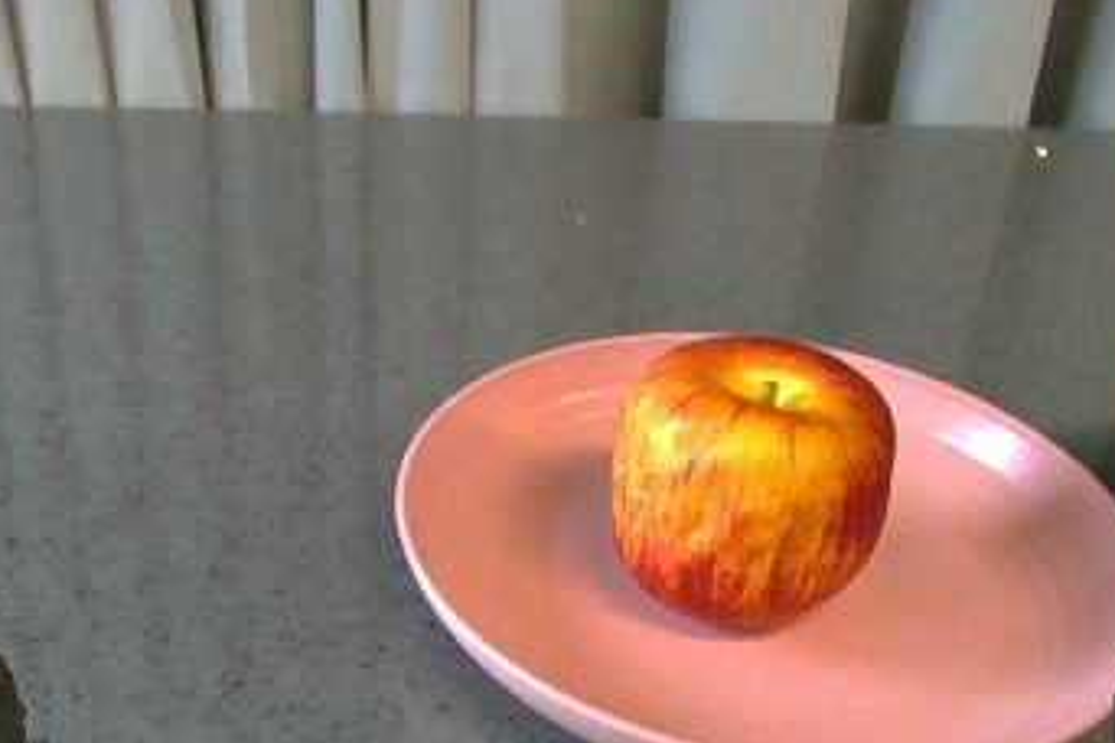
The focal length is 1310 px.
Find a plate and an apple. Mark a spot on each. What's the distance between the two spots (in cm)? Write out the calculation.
Plate: pixel (497, 545), depth ≈ 35.9 cm
Apple: pixel (754, 483), depth ≈ 29.9 cm
Offset in the image plane ≈ 6.0 cm
Depth offset = 35.9 - 29.9 = 6.0 cm
Straight-line distance = sqrt(offset in the image plane^2 + depth offset^2) = sqrt(6.0^2 + 6.0^2) = 8.5 cm
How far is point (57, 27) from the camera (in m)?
0.712
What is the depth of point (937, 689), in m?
0.316
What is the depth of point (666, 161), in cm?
67.5
